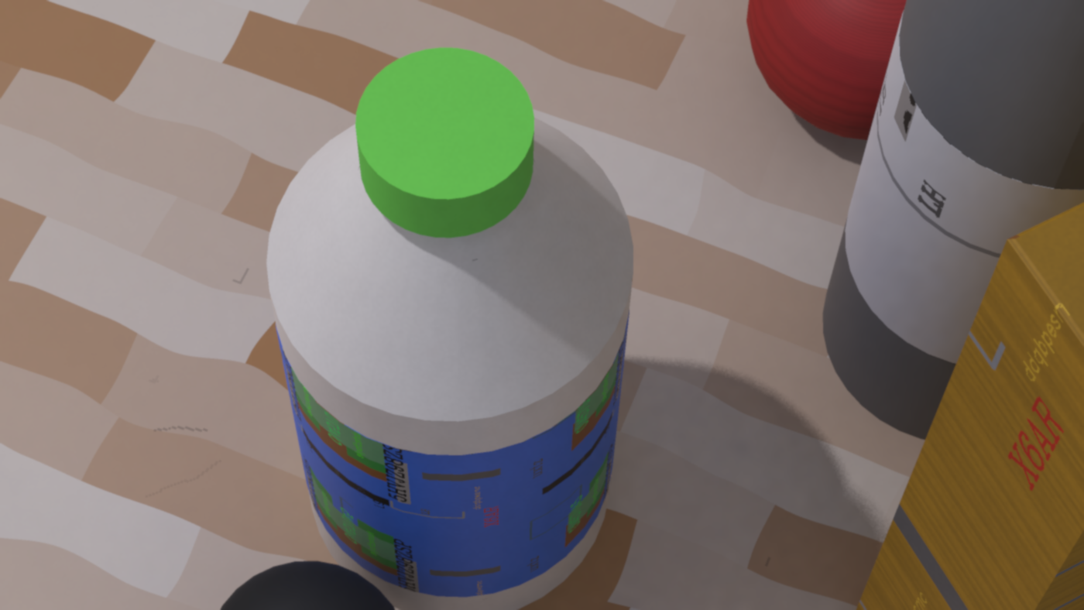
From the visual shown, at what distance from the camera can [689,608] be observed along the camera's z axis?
495mm

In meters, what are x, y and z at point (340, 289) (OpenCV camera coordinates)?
(-0.036, -0.003, 0.396)

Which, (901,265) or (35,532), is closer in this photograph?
(901,265)

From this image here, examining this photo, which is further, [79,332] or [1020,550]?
[79,332]

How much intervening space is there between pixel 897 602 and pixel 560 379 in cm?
9.8

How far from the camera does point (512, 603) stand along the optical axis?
19.28 inches

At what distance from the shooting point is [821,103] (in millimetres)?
522

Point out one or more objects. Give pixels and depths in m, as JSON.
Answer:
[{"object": "bottle", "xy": [454, 337], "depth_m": 0.392}]

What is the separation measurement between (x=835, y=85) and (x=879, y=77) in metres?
0.01

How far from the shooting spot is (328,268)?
0.40m

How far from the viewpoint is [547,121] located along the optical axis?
21.78 inches

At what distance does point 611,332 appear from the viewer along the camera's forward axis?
40.8 centimetres

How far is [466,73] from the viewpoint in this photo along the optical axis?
1.246 feet

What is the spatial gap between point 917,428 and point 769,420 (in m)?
0.03

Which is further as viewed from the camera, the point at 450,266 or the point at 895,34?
the point at 895,34

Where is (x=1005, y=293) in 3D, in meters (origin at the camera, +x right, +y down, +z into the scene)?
(0.072, -0.002, 0.347)

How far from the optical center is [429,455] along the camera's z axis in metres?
0.41
